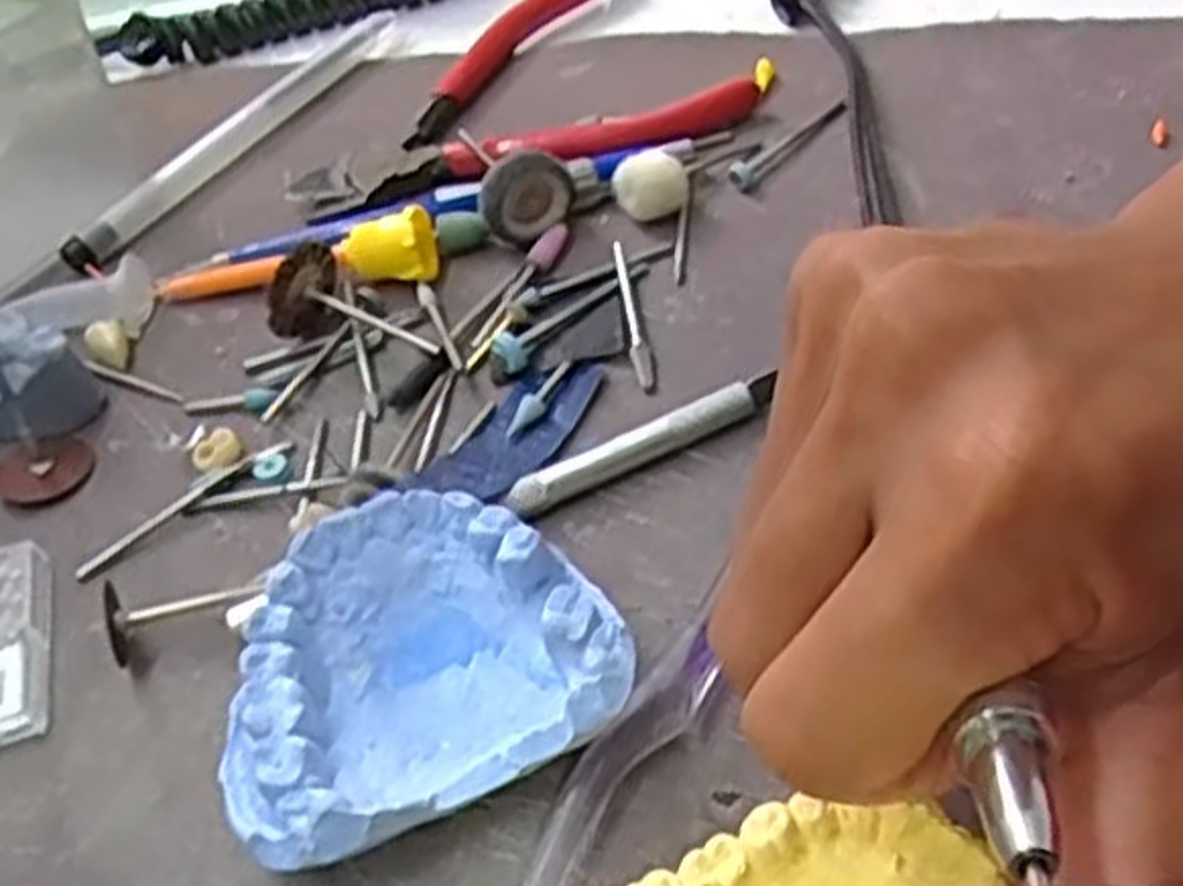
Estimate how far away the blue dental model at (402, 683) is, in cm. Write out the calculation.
Endpoints: (221, 798), (623, 617)
Physical size ~ 8.0 cm
Apparent size = sqrt((623 - 221)**2 + (798 - 617)**2) = 441 px
Focal length ~ 1260 px
Distance from the camera = focal length * physical size / apparent size = 1260 * 8.0 / 441 = 22.9 cm
